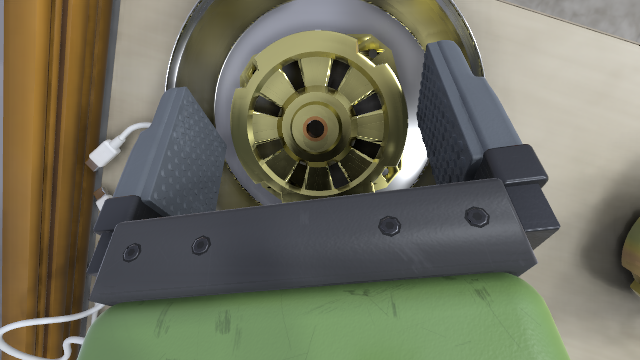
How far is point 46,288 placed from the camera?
0.678 ft

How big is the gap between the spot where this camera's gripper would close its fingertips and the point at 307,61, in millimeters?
20

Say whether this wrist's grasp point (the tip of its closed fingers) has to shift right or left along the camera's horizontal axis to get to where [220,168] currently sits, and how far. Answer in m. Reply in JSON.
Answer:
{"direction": "left", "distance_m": 0.042}

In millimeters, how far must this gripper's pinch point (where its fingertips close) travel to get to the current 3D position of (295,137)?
17

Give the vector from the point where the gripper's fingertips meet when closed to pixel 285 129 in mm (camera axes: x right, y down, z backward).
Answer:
(-12, 10, -11)

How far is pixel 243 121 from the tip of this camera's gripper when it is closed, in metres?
0.035

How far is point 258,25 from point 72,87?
117mm

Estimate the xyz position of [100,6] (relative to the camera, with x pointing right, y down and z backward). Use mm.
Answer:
(-132, -105, -179)

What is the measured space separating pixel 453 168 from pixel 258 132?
3.50 inches

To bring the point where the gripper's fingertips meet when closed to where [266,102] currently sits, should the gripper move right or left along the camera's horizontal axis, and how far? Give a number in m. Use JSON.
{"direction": "left", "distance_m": 0.026}

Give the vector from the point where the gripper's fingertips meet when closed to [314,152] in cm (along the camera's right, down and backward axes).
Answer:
(0.2, 2.1, -0.9)

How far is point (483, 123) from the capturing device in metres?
0.081

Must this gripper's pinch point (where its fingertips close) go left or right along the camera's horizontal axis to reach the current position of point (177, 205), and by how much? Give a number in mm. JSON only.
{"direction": "left", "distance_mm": 45}

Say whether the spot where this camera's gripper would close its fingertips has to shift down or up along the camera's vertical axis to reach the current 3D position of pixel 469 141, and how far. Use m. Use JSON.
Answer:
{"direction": "down", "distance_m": 0.023}

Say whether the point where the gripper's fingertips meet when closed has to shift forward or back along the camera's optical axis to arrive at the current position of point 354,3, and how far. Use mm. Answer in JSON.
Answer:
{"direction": "forward", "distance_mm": 23}

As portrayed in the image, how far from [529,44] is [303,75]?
0.408 feet

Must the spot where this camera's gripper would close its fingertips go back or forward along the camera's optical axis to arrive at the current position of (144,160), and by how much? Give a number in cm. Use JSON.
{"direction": "back", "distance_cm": 3.0}

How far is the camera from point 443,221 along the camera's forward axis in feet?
0.203

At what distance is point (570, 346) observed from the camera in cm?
20.1

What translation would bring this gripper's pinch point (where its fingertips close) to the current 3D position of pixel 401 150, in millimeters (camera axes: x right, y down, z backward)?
(42, 20, -9)
